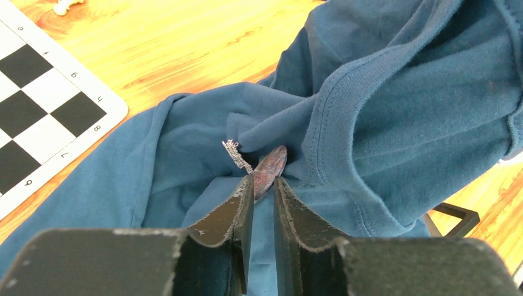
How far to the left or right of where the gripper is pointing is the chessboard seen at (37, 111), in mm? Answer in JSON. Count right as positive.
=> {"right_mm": -223}
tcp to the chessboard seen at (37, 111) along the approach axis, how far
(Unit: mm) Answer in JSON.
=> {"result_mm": 111}
